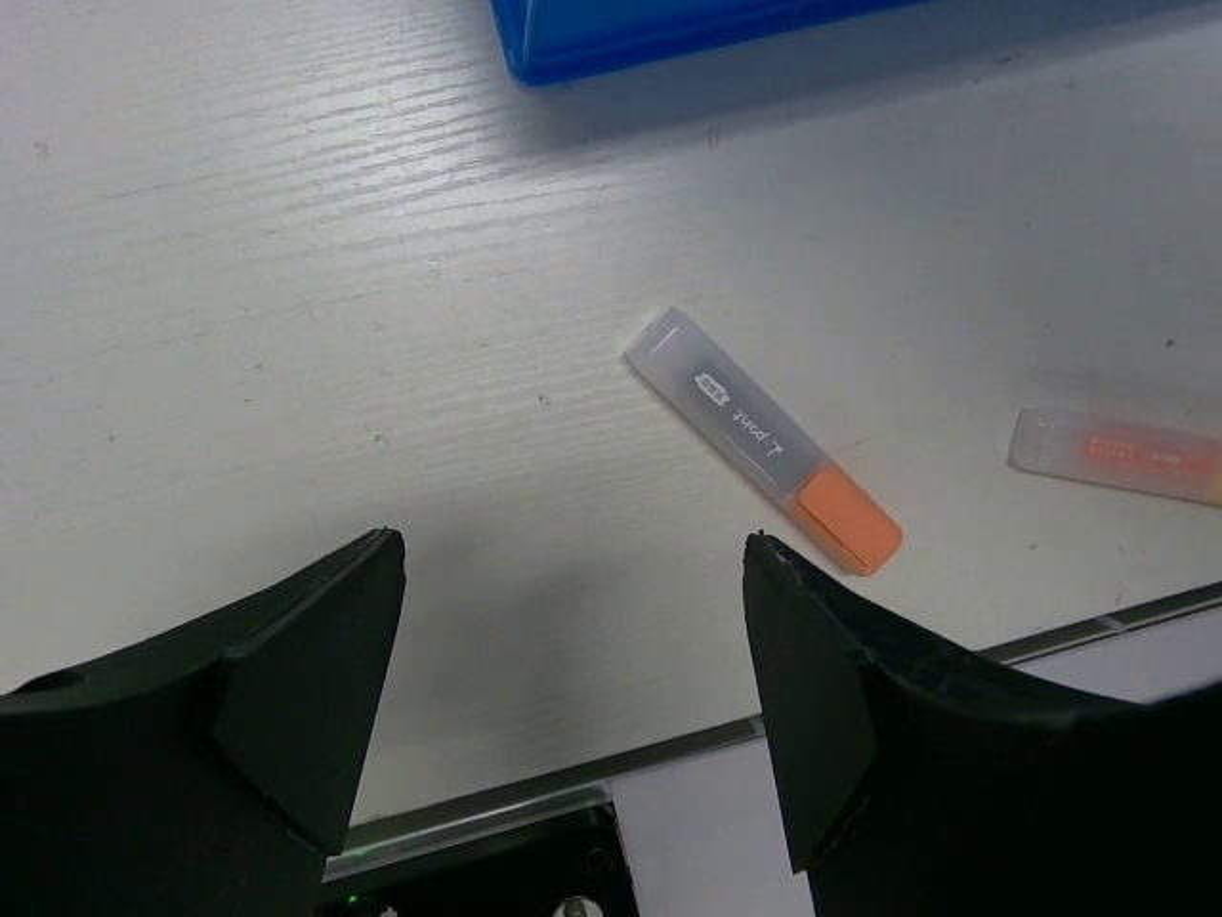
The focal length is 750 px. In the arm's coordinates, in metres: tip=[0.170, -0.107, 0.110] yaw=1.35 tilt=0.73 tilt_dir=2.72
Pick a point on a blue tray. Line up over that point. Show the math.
Blue tray: pixel (558, 39)
Spot straight below the gripper: (530, 464)
Offset right in the picture ≈ 0.007 m
Offset up in the picture ≈ 0.118 m
Picture right, in the arm's axes = (cos(yaw), sin(yaw)) = (cos(1.35), sin(1.35)) = (0.219, 0.976)
Picture up, in the arm's axes = (-sin(yaw), cos(yaw)) = (-0.976, 0.219)
Move = offset right · picture right + offset up · picture up = 0.007 · (0.219, 0.976) + 0.118 · (-0.976, 0.219) = (-0.114, 0.033) m
New position = tip + move = (0.170, -0.107) + (-0.114, 0.033) = (0.056, -0.074) m
Distance to move = √((-0.114)² + 0.033²) = 0.119 m
Lined up before the move (within 0.02 m)? 0.119 ≥ 0.02, so no
